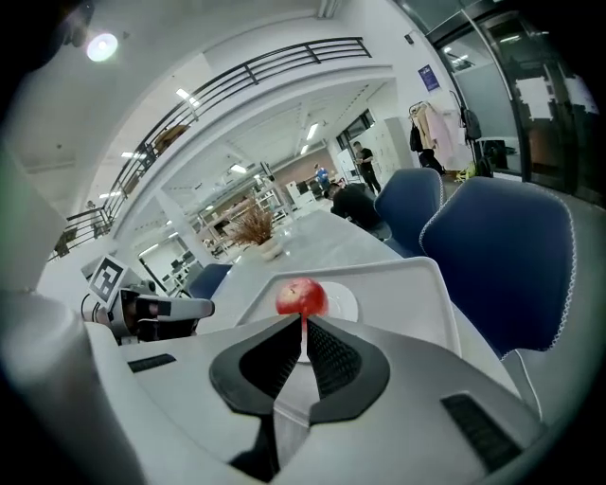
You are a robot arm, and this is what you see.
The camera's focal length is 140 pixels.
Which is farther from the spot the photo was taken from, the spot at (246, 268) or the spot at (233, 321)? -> spot at (246, 268)
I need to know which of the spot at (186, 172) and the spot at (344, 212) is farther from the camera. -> spot at (186, 172)
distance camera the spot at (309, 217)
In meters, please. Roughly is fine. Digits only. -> 0.91
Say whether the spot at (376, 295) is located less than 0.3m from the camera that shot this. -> yes
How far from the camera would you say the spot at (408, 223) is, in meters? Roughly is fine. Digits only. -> 0.56
